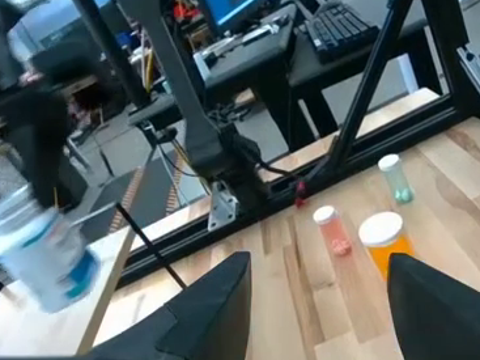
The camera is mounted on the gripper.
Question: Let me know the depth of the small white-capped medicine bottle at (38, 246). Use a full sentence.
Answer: By my estimate, the small white-capped medicine bottle at (38, 246) is 0.276 m from the camera.

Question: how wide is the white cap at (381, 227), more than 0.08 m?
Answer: no

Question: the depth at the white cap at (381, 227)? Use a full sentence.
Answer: The z-distance from the camera to the white cap at (381, 227) is 0.417 m.

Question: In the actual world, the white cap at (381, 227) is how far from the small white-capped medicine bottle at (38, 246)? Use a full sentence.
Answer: The distance separating the white cap at (381, 227) and the small white-capped medicine bottle at (38, 246) is roughly 0.293 m.

